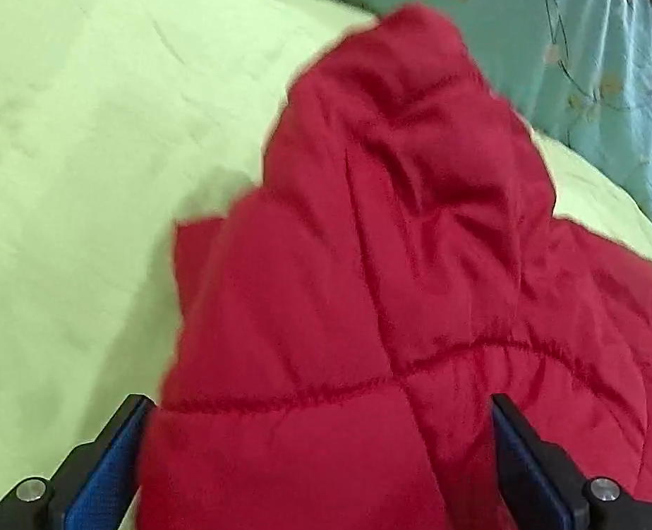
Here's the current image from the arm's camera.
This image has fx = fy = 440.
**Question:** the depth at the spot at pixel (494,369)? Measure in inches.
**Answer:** 5 in

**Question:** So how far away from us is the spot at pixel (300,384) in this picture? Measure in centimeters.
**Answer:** 10 cm

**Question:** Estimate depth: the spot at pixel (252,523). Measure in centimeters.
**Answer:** 9 cm

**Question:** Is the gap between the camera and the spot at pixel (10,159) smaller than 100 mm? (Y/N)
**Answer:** N

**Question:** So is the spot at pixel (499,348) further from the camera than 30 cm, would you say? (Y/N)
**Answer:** N

